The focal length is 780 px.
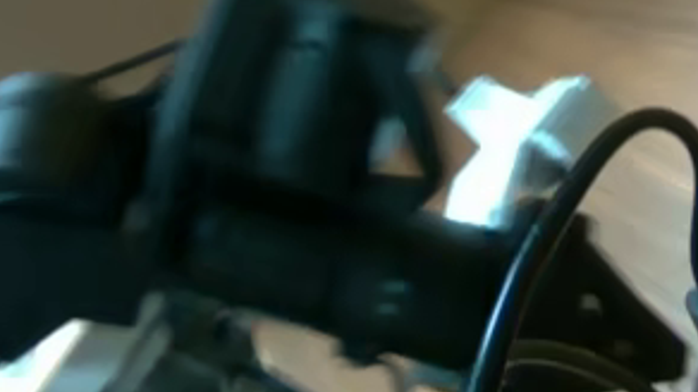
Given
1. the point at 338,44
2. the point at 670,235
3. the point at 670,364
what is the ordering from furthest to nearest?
1. the point at 670,235
2. the point at 670,364
3. the point at 338,44

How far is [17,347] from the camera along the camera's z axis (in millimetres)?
257

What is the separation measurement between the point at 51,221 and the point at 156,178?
1.23 inches

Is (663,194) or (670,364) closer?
(670,364)

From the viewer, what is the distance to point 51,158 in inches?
9.29

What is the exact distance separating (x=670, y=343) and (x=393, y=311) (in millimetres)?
121

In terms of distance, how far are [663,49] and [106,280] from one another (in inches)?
21.04

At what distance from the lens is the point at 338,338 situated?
27.9cm

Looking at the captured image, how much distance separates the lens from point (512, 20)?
854 millimetres

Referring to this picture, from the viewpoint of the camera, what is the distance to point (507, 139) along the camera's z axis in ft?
0.98

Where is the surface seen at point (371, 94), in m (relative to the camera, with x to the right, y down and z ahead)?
(0.008, -0.032, 0.242)

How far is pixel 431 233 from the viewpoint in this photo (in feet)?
0.89

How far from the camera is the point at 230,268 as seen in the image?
0.26m

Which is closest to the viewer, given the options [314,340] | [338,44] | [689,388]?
[338,44]

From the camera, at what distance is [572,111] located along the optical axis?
0.30 metres

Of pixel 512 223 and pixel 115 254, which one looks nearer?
pixel 115 254

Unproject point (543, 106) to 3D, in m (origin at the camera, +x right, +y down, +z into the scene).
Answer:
(0.078, -0.036, 0.301)

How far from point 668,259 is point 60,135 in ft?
1.39

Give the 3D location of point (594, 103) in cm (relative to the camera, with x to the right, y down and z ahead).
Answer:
(10.2, -3.8, 30.8)

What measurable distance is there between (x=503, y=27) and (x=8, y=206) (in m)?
0.71

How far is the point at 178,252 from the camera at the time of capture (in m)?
0.26

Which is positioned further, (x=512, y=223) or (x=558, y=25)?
(x=558, y=25)

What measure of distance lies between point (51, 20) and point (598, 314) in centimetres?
69.8
